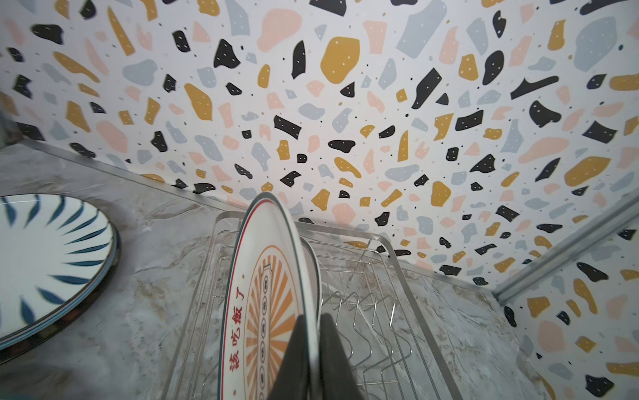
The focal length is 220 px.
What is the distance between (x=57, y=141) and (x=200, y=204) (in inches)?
12.44

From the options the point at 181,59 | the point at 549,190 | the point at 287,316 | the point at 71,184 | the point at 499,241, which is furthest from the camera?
the point at 499,241

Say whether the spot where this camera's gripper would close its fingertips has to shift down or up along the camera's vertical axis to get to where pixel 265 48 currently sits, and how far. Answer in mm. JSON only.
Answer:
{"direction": "up", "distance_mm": 271}

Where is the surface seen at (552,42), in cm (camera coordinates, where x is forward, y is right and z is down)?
(32.4, 34.6, -21.2)

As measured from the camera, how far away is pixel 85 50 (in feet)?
1.199

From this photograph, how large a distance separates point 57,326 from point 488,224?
740 mm

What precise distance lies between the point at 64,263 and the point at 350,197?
0.464 m

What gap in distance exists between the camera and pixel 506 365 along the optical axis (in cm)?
44.9

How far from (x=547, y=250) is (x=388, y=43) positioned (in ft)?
1.962

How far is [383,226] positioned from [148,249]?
0.475 meters

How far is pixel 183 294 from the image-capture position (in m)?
0.341

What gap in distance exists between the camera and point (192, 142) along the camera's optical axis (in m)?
0.449

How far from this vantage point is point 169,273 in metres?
0.356

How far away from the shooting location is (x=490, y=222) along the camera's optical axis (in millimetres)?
510

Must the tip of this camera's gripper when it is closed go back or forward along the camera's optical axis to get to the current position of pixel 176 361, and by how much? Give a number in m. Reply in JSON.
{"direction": "forward", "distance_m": 0.189}

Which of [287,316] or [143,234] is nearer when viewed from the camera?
[287,316]

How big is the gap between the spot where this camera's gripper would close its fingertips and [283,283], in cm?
4.2

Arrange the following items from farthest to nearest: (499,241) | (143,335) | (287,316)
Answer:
(499,241)
(143,335)
(287,316)

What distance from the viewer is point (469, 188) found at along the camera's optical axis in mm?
465

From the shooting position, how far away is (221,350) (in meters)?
0.185

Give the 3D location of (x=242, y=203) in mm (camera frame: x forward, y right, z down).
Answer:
(526, -170, 11)

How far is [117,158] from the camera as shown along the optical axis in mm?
479

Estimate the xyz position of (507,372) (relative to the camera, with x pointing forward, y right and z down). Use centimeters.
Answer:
(43.8, 37.9, 32.0)

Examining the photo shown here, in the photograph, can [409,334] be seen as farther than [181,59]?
Yes

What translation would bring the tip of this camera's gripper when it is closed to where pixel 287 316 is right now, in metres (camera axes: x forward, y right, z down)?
(0.031, -0.014, 0.011)

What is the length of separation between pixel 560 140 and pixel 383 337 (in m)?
0.457

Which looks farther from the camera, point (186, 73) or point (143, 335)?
point (186, 73)
